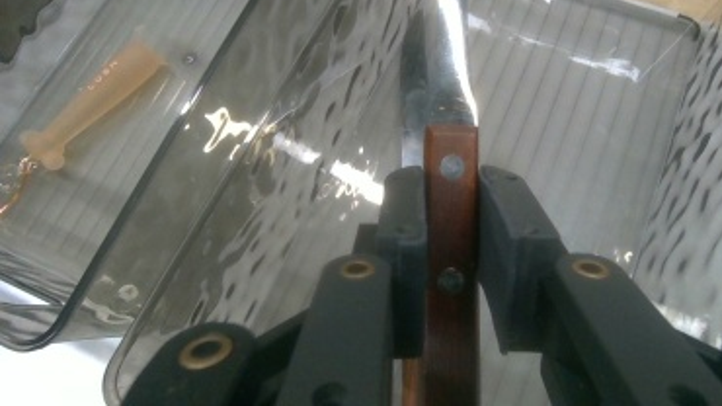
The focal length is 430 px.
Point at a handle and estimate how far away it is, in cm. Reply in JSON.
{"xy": [135, 63], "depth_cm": 22.3}
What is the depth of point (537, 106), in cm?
22.0
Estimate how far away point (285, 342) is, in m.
0.062
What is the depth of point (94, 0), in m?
0.250
